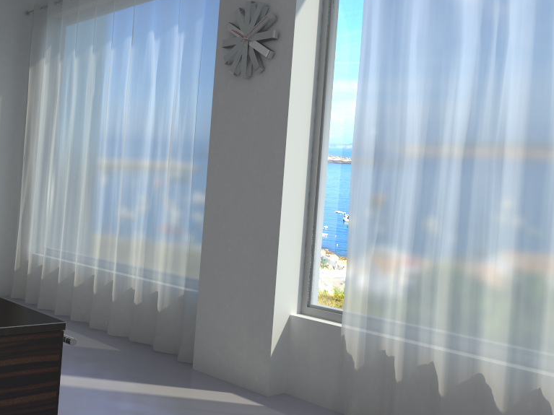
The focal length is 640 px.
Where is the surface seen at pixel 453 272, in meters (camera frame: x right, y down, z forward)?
(0.88, 0.32, 3.19)

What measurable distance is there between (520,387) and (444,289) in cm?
57

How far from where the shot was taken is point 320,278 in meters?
4.10

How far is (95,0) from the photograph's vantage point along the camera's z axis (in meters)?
5.95

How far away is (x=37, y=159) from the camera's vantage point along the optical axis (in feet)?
21.2

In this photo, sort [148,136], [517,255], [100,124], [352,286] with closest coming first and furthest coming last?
[517,255] < [352,286] < [148,136] < [100,124]

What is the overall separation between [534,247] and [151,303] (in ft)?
10.1

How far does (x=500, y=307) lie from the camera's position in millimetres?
3042

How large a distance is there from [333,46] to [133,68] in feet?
6.41

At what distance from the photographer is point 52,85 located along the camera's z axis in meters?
6.40

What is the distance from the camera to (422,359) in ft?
11.0

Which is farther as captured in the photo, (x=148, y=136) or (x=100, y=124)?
(x=100, y=124)

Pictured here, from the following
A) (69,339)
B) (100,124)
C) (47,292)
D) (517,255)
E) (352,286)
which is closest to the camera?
(69,339)

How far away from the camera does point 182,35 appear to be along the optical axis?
4.87 meters

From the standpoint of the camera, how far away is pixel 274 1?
13.5 ft

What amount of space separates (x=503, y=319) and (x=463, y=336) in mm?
247

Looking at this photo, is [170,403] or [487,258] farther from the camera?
[170,403]

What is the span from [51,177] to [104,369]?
8.40ft

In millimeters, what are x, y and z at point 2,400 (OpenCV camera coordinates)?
(-656, 461, 1531)

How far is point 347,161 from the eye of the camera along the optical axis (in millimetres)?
3992

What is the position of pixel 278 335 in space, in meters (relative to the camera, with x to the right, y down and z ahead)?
(0.01, 0.80, 4.03)

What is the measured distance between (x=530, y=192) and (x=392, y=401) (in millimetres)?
1320

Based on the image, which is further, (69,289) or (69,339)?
(69,289)
